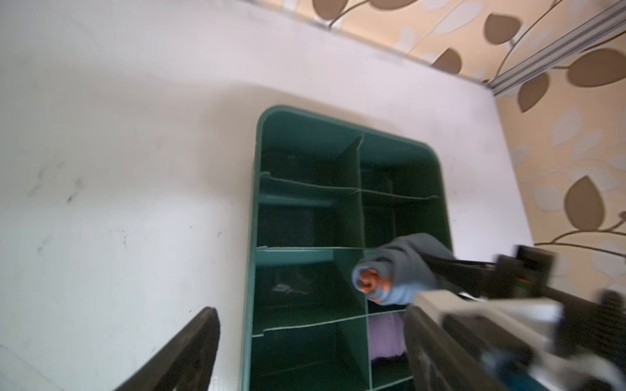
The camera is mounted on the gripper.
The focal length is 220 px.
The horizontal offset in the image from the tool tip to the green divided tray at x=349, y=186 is 46 millimetres to the right.
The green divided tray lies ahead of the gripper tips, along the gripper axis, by 175 millimetres.
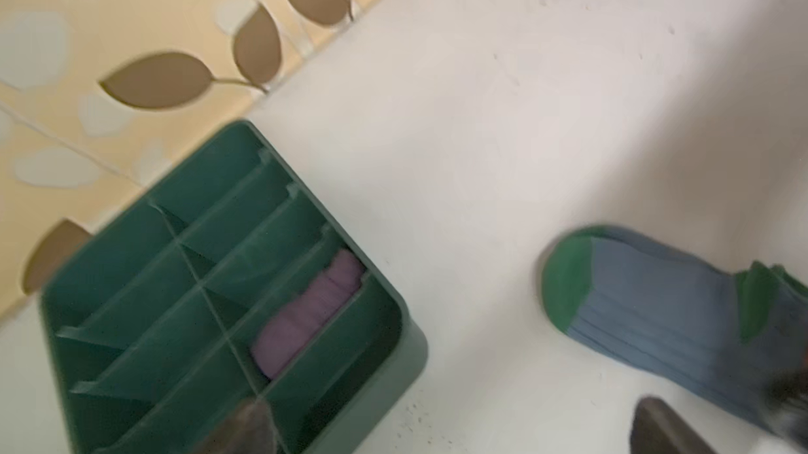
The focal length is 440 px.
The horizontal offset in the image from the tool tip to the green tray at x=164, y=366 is 258 millimetres to the left.
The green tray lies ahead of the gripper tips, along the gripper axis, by 222 millimetres.
